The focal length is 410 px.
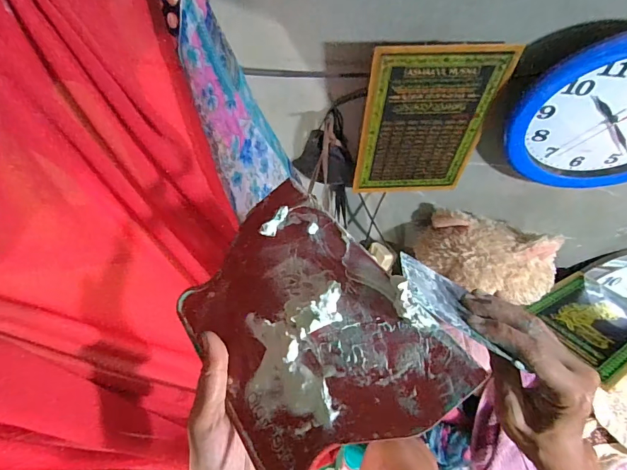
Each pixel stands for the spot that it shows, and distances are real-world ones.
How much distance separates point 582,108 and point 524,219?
0.966 ft

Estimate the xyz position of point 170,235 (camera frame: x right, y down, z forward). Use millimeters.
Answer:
(-158, 2, 453)

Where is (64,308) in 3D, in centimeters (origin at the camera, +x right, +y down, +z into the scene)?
(-21.6, 6.5, 35.4)

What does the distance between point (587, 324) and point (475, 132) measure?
1.434 feet

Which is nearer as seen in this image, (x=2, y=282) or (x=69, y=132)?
(x=2, y=282)

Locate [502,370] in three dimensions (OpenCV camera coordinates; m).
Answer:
(0.136, 0.099, 0.288)

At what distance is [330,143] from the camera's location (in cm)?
70.1

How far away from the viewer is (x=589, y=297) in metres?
0.907

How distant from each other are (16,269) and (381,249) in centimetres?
72.5

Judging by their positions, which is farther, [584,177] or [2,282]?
[584,177]

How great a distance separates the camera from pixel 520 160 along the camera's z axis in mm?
666

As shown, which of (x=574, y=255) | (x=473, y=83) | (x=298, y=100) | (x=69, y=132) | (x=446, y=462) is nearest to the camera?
(x=69, y=132)

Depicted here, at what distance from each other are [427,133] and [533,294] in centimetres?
38.3

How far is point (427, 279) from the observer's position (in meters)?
0.307

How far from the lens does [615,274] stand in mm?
922

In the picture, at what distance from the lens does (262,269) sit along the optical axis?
311mm

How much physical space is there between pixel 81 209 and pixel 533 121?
622 millimetres

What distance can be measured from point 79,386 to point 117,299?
0.117 metres

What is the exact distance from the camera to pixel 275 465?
0.786ft

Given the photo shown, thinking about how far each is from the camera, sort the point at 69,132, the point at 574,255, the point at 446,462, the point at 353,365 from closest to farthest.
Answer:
the point at 353,365 < the point at 69,132 < the point at 446,462 < the point at 574,255

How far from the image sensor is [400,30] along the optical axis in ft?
1.886

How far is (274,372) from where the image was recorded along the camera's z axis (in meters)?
0.268

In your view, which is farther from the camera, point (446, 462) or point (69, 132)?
point (446, 462)
